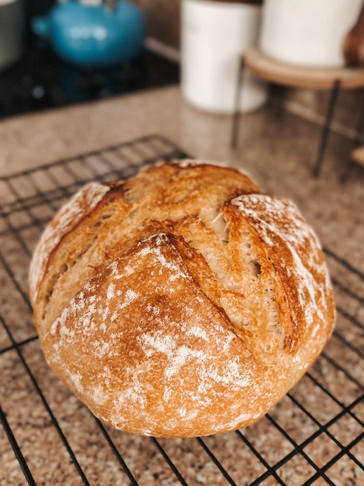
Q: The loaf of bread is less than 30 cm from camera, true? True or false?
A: false
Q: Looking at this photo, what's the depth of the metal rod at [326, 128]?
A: 75 cm
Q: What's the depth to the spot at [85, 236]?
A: 52 cm
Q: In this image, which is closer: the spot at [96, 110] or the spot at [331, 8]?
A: the spot at [331, 8]
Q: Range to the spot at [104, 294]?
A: 48 cm
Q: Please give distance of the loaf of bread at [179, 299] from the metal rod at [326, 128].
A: 37 cm
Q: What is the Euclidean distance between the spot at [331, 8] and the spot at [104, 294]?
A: 41 cm
